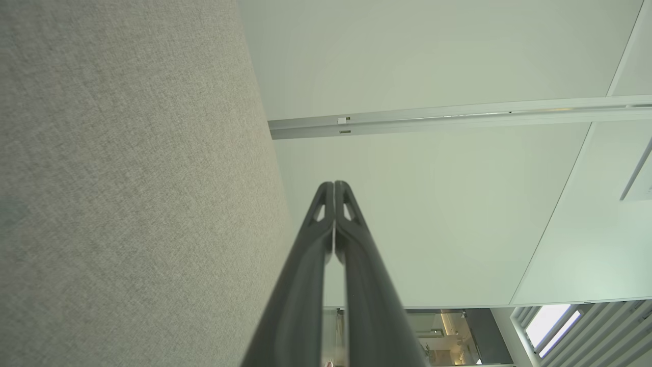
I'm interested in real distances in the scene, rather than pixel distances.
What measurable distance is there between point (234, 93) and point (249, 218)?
155 mm

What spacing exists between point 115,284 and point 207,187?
104 mm

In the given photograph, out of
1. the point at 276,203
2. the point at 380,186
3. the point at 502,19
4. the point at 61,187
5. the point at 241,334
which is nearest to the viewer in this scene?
the point at 61,187

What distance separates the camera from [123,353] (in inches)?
5.85

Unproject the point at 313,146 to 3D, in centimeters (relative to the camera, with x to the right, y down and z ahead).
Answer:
(-3.8, -9.3, 80.8)

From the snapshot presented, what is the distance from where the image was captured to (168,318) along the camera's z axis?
0.602 feet

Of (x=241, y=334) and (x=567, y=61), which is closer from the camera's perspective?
(x=241, y=334)

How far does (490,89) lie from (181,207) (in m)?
0.759

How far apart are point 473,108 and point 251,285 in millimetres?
703

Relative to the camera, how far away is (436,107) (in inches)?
27.19

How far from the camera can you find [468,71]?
63.0 cm

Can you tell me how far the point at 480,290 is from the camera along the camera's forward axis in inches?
42.51

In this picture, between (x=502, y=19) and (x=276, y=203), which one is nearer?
(x=276, y=203)

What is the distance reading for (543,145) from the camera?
708 mm

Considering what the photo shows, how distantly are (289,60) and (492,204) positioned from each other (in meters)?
0.807

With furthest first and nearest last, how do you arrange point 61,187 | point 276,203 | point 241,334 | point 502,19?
point 502,19, point 276,203, point 241,334, point 61,187

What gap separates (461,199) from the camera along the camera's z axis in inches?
33.17

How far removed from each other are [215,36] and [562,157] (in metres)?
0.953

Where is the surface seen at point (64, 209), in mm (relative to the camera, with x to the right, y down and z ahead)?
(-134, 18, 121)

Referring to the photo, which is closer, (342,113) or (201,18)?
(201,18)

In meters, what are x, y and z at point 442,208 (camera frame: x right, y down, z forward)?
(0.415, 0.117, 0.873)

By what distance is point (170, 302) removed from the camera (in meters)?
0.185

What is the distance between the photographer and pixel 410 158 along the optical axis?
0.790 metres
